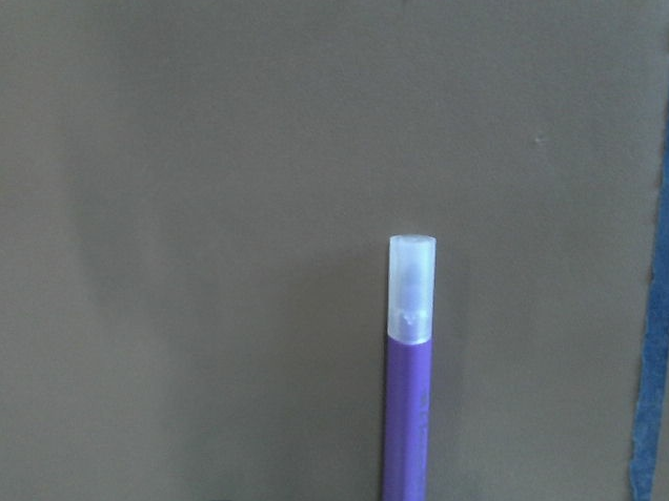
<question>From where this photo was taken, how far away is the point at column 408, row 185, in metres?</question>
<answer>0.170 m</answer>
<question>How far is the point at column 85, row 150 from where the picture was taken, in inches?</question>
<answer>6.9 in</answer>
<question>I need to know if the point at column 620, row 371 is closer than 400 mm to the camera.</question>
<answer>yes</answer>
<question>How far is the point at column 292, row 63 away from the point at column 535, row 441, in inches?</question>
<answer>6.6 in</answer>
